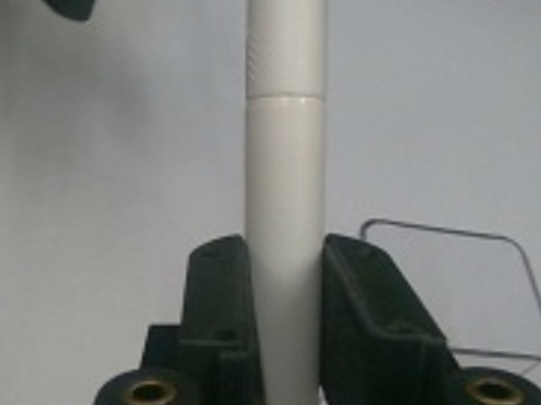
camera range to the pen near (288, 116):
95 mm
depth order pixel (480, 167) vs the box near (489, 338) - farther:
pixel (480, 167)
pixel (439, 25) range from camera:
512 mm
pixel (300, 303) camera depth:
96 mm
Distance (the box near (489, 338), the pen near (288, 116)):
257 mm
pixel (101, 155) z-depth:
333 mm
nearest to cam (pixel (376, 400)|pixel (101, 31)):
pixel (376, 400)
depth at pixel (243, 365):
69 mm
